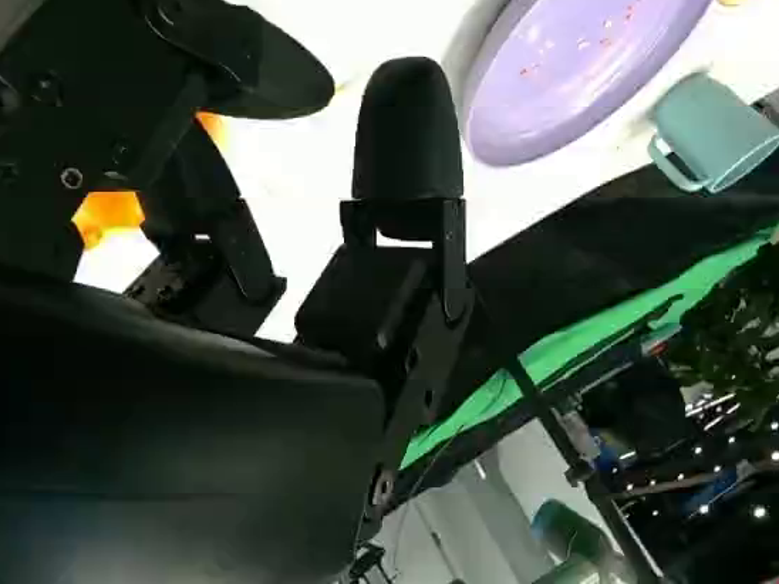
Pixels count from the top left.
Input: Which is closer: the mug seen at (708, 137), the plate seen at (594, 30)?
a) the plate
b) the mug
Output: a
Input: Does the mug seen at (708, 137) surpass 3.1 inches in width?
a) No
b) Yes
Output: b
